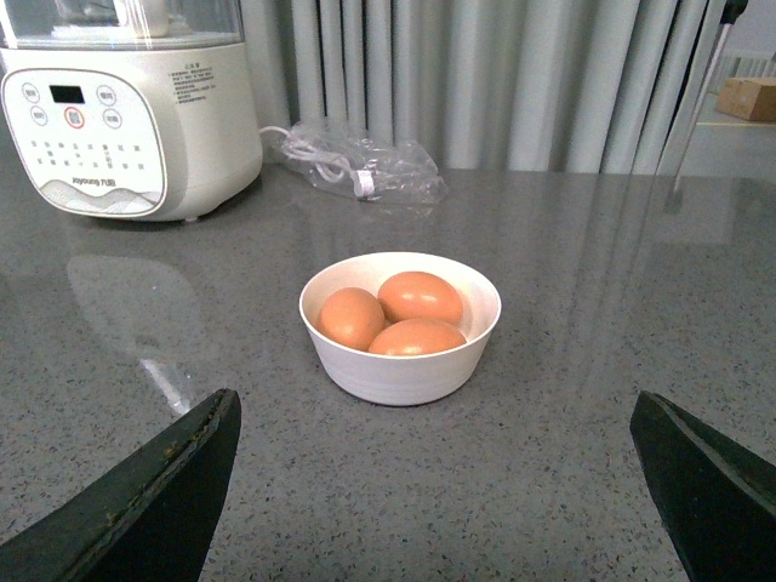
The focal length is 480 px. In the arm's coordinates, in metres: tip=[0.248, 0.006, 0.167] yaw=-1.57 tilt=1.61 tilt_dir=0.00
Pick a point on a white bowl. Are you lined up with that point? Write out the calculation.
White bowl: at (394, 381)
Spot straight below the gripper: below the image
Offset right in the image ~ -0.008 m
Offset up in the image ~ 0.124 m
Image right, in the arm's axes = (cos(yaw), sin(yaw)) = (cos(-1.57), sin(-1.57)) = (0.001, -1.000)
Image up, in the arm's axes = (-sin(yaw), cos(yaw)) = (1.000, 0.001)
Move = offset right * image right + offset up * image up = -0.008 * (0.001, -1.000) + 0.124 * (1.000, 0.001) = (0.124, 0.008) m
Goal = tip + move = (0.248, 0.006) + (0.124, 0.008) = (0.372, 0.014) m
Length of the move = sqrt(0.124**2 + 0.008**2) = 0.124 m
Lined up (within 0.02 m)? 0.124 >= 0.02, so no
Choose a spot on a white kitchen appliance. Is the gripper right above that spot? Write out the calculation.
White kitchen appliance: at (127, 97)
Spot straight below the gripper: below the image
Offset right in the image ~ -0.230 m
Offset up in the image ~ 0.361 m
Image right, in the arm's axes = (cos(yaw), sin(yaw)) = (cos(-1.57), sin(-1.57)) = (0.001, -1.000)
Image up, in the arm's axes = (-sin(yaw), cos(yaw)) = (1.000, 0.001)
Move = offset right * image right + offset up * image up = -0.230 * (0.001, -1.000) + 0.361 * (1.000, 0.001) = (0.361, 0.230) m
Goal = tip + move = (0.248, 0.006) + (0.361, 0.230) = (0.609, 0.236) m
Length of the move = sqrt(0.361**2 + 0.230**2) = 0.428 m
Lined up (within 0.02 m)? 0.428 >= 0.02, so no
